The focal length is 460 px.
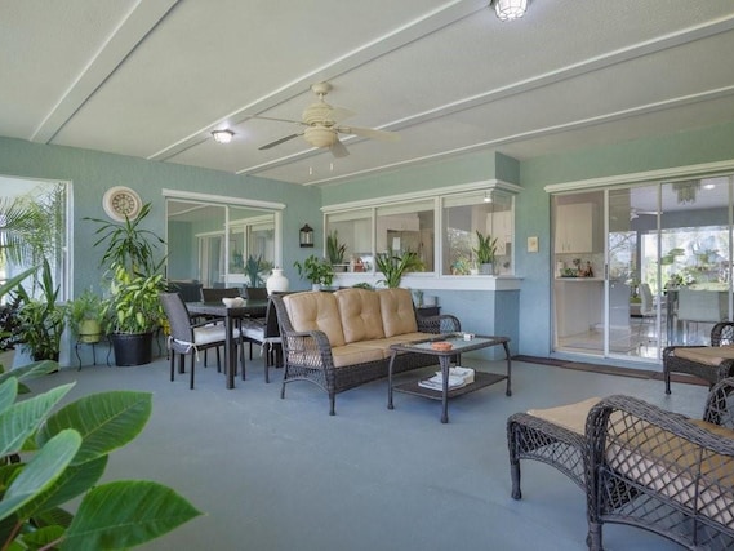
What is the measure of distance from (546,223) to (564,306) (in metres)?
1.84

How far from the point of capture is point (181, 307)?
441cm

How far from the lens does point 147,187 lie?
238 inches

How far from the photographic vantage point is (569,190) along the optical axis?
5568mm

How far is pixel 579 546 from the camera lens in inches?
71.7

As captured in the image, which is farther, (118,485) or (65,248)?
(65,248)

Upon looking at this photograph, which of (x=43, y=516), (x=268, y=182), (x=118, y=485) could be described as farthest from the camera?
(x=268, y=182)

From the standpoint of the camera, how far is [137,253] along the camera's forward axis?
18.9ft

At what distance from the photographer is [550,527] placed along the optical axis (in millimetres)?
1959

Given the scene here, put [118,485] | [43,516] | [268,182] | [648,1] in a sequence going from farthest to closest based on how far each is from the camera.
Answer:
[268,182] > [648,1] > [43,516] > [118,485]

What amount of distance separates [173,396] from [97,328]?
6.71 feet

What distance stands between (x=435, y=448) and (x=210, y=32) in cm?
296

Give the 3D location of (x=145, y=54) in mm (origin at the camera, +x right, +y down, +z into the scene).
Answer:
(-1533, -1527, 3222)

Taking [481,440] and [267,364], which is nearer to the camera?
[481,440]

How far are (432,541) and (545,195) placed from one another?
4.86m

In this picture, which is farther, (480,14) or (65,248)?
(65,248)

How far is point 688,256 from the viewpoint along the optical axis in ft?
16.8

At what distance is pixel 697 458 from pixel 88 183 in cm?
629

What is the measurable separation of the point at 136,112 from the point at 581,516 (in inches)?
184

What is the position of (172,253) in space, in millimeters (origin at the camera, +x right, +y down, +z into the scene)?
(-2775, -313, 6634)

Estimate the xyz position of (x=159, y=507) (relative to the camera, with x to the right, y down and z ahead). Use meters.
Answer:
(-0.24, 0.27, 0.55)

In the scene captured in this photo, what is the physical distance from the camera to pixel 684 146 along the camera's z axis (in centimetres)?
473

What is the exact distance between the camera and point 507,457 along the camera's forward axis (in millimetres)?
2664
